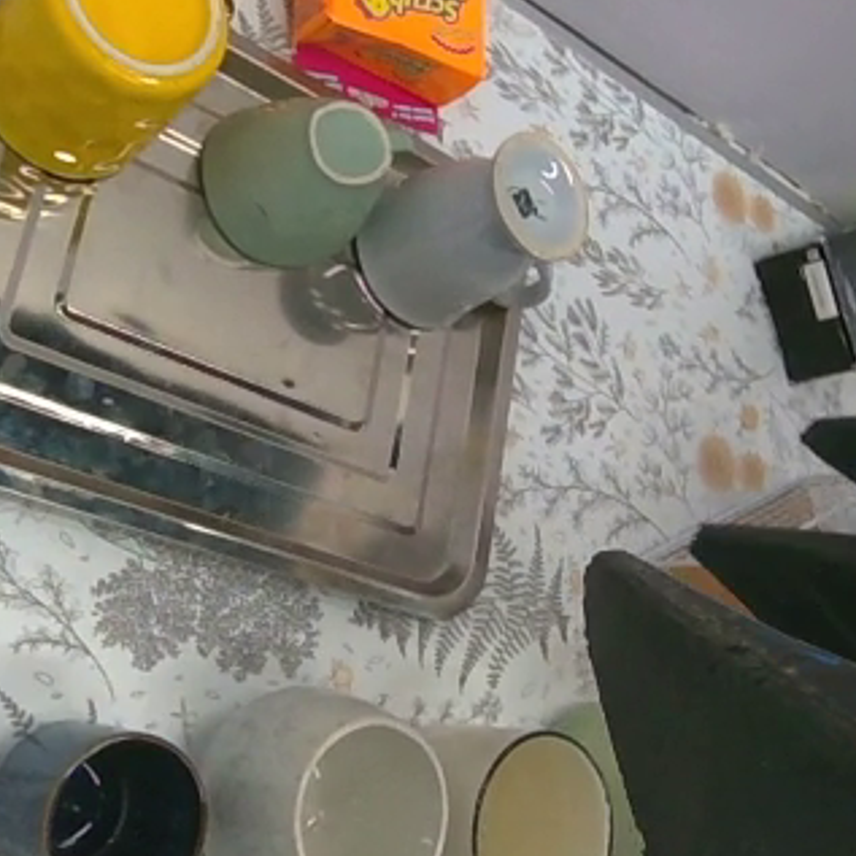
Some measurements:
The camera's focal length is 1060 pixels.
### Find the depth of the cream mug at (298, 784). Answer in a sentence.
Measured from the camera, the cream mug at (298, 784) is 405 millimeters away.

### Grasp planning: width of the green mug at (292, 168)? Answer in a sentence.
The green mug at (292, 168) has a width of 86 millimeters.

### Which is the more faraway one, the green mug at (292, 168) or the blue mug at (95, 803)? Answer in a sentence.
Between the green mug at (292, 168) and the blue mug at (95, 803), the one lying at greater depth is the green mug.

